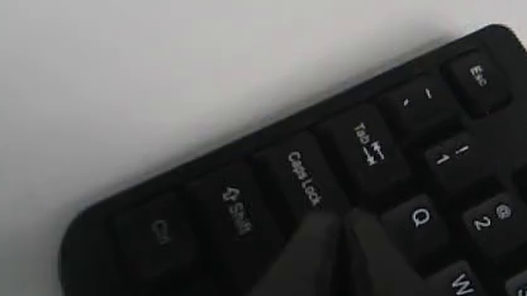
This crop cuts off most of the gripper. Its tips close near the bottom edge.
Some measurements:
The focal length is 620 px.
Input: fingertips—the keyboard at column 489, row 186 distance? A rough figure will do.
Output: 6 cm
